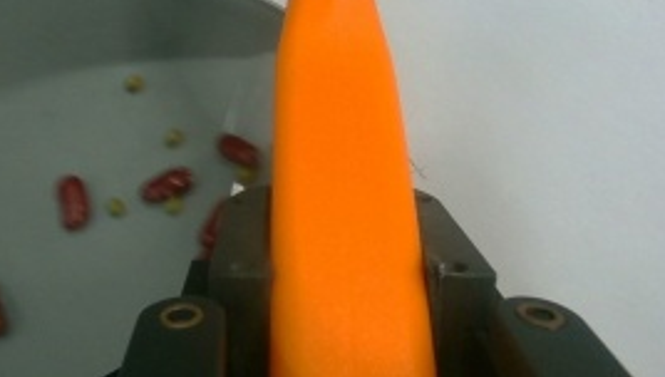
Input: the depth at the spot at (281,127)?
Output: approx. 9cm
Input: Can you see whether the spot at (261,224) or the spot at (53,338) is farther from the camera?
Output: the spot at (53,338)
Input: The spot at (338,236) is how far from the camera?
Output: approx. 8cm
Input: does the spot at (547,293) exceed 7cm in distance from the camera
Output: yes
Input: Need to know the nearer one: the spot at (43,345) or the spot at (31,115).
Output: the spot at (43,345)
